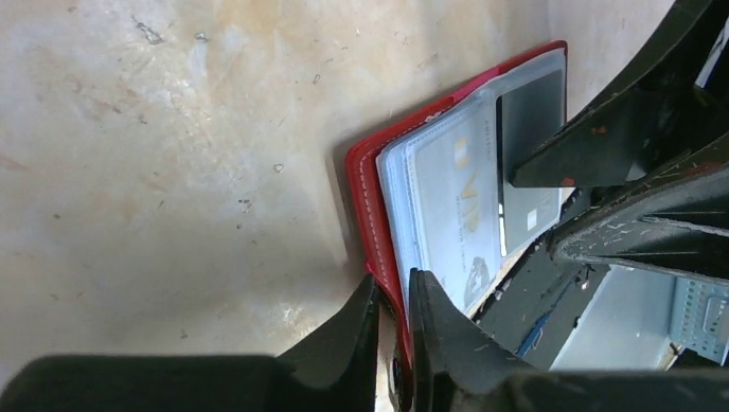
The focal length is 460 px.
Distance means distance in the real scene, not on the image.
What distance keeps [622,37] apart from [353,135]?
0.838ft

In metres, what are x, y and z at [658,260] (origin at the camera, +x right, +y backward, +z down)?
(0.120, -0.176, 0.022)

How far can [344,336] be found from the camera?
0.303 feet

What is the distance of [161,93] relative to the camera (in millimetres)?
110

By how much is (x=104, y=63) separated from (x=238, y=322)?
3.00 inches

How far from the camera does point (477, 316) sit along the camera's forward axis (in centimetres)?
24.3

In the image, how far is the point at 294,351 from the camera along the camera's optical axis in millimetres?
86

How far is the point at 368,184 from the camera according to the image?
15.1 centimetres

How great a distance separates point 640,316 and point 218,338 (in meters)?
0.56

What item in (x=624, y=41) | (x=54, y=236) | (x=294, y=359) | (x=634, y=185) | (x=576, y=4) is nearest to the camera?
(x=294, y=359)

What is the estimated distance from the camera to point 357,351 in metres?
0.09

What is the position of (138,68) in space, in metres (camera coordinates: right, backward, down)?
(-0.050, -0.105, -0.030)

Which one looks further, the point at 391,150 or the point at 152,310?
the point at 391,150

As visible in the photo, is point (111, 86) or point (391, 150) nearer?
point (111, 86)

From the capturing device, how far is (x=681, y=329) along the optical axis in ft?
2.27

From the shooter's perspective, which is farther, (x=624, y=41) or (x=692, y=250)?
(x=624, y=41)

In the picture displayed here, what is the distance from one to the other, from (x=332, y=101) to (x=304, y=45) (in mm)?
19

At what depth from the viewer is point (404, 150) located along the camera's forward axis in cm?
15.4

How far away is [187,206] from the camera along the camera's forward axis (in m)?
0.12

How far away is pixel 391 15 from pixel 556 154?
0.10 metres

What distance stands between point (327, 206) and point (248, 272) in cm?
3.3

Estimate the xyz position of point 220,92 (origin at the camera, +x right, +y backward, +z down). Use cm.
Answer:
(-3.6, -11.9, -2.8)

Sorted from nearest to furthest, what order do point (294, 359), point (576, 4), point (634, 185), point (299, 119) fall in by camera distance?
point (294, 359), point (299, 119), point (634, 185), point (576, 4)
